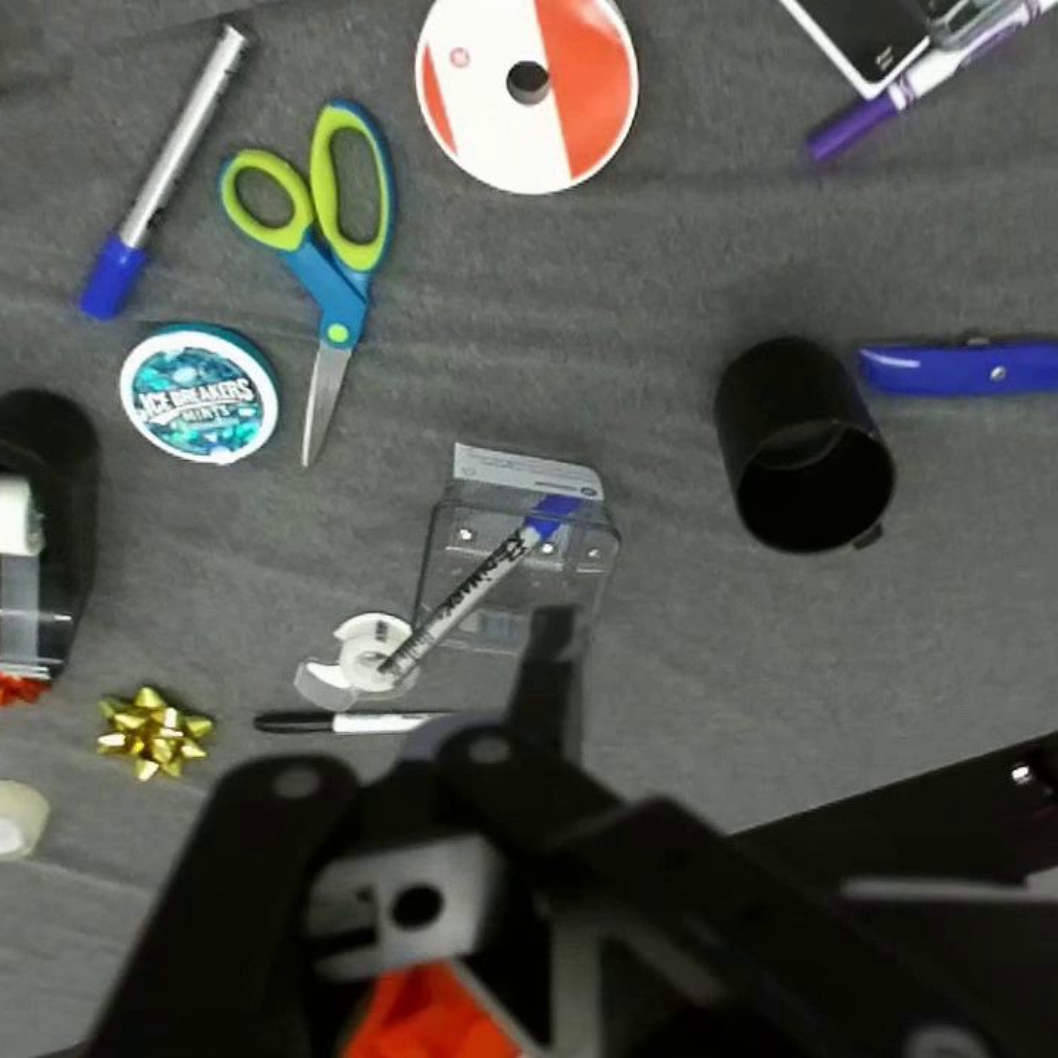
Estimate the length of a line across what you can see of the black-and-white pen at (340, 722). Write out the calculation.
Physical span ≈ 11.3 cm
Endpoints: (253, 722), (425, 722)
Span in the image = 425 - 253 = 172 px
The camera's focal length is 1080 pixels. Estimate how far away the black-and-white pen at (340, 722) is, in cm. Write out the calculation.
Depth = focal length · physical span / span in the image = 1080 · 11.3 / 172 = 71.0 cm
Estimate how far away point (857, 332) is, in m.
0.607
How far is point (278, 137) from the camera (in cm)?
51.2
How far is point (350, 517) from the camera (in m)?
0.645
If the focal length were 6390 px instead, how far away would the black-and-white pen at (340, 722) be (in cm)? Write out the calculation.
Depth = focal length · physical span / span in the image = 6390 · 11.3 / 172 = 419.8 cm
